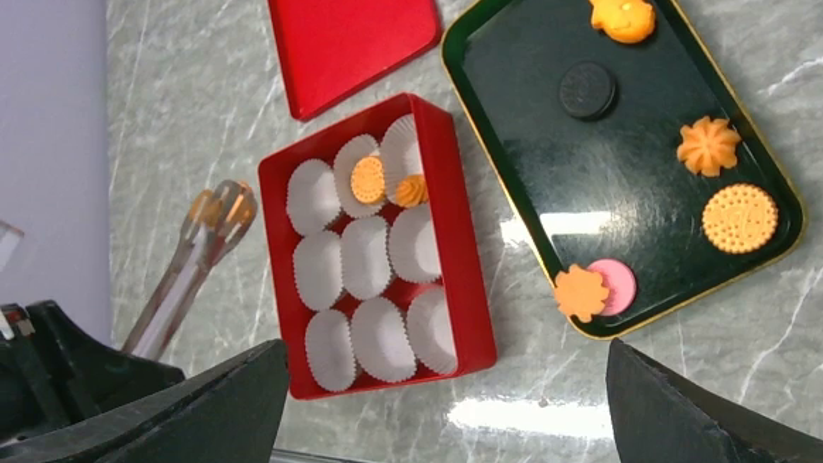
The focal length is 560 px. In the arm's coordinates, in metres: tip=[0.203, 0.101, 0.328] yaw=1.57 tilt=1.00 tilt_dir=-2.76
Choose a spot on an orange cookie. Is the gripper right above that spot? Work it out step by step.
Orange cookie: at (740, 218)
Going straight down, the gripper lands at: (672, 316)
Error right in the image ≈ 0.049 m
Error up in the image ≈ 0.070 m
Image right, in the arm's axes = (cos(yaw), sin(yaw)) = (cos(1.57), sin(1.57)) = (0.001, 1.000)
Image up, in the arm's axes = (-sin(yaw), cos(yaw)) = (-1.000, 0.001)
Move = error right · image right + error up · image up = 0.049 · (0.001, 1.000) + 0.070 · (-1.000, 0.001) = (-0.070, 0.049) m
New position = tip + move = (0.203, 0.101) + (-0.070, 0.049) = (0.133, 0.150) m
Distance to move = √((-0.070)² + 0.049²) = 0.085 m
Lined up (within 0.02 m)? 0.085 ≥ 0.02, so no
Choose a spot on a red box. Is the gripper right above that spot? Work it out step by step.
Red box: at (460, 264)
Going straight down, the gripper lands at: (672, 316)
Error right in the image ≈ -0.166 m
Error up in the image ≈ 0.044 m
Image right, in the arm's axes = (cos(yaw), sin(yaw)) = (cos(1.57), sin(1.57)) = (0.001, 1.000)
Image up, in the arm's axes = (-sin(yaw), cos(yaw)) = (-1.000, 0.001)
Move = error right · image right + error up · image up = -0.166 · (0.001, 1.000) + 0.044 · (-1.000, 0.001) = (-0.044, -0.166) m
New position = tip + move = (0.203, 0.101) + (-0.044, -0.166) = (0.159, -0.065) m
Distance to move = √((-0.044)² + (-0.166)²) = 0.172 m
Lined up (within 0.02 m)? 0.172 ≥ 0.02, so no
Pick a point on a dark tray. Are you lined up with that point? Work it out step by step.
Dark tray: at (601, 189)
Going straight down, the gripper lands at: (672, 316)
Error right in the image ≈ -0.053 m
Error up in the image ≈ 0.103 m
Image right, in the arm's axes = (cos(yaw), sin(yaw)) = (cos(1.57), sin(1.57)) = (0.001, 1.000)
Image up, in the arm's axes = (-sin(yaw), cos(yaw)) = (-1.000, 0.001)
Move = error right · image right + error up · image up = -0.053 · (0.001, 1.000) + 0.103 · (-1.000, 0.001) = (-0.103, -0.053) m
New position = tip + move = (0.203, 0.101) + (-0.103, -0.053) = (0.100, 0.048) m
Distance to move = √((-0.103)² + (-0.053)²) = 0.116 m
Lined up (within 0.02 m)? 0.116 ≥ 0.02, so no
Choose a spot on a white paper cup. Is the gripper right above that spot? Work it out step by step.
White paper cup: at (382, 349)
Going straight down, the gripper lands at: (672, 316)
Error right in the image ≈ -0.275 m
Error up in the image ≈ -0.036 m
Image right, in the arm's axes = (cos(yaw), sin(yaw)) = (cos(1.57), sin(1.57)) = (0.001, 1.000)
Image up, in the arm's axes = (-sin(yaw), cos(yaw)) = (-1.000, 0.001)
Move = error right · image right + error up · image up = -0.275 · (0.001, 1.000) + (-0.036) · (-1.000, 0.001) = (0.036, -0.275) m
New position = tip + move = (0.203, 0.101) + (0.036, -0.275) = (0.239, -0.174) m
Distance to move = √(0.036² + (-0.275)²) = 0.277 m
Lined up (within 0.02 m)? 0.277 ≥ 0.02, so no
